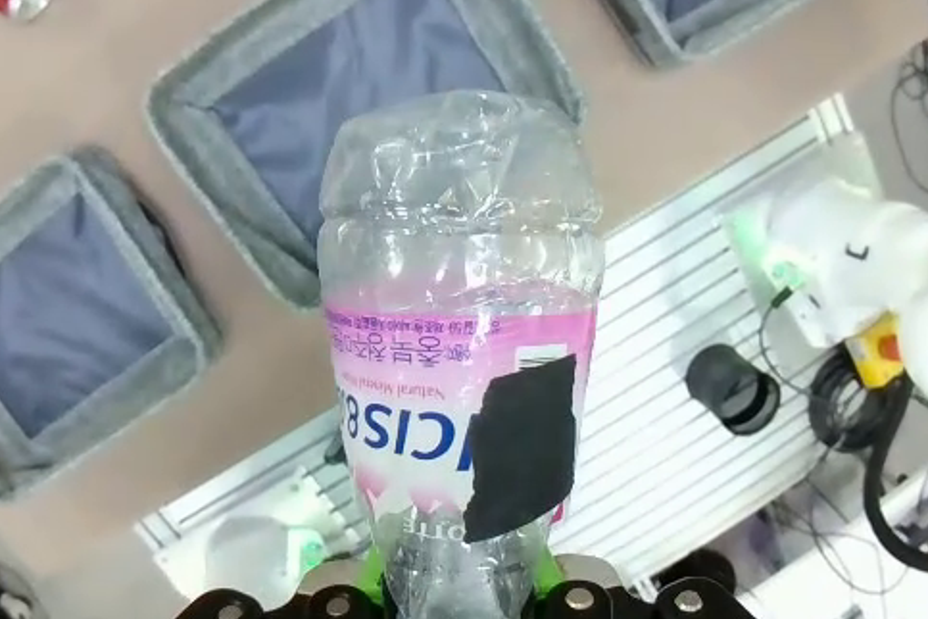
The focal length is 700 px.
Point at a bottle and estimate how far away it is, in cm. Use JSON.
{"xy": [460, 252], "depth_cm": 9.7}
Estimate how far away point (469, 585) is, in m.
0.111
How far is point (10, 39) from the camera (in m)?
0.510
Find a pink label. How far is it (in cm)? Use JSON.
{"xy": [414, 373], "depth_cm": 10.0}
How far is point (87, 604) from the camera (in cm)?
177.6
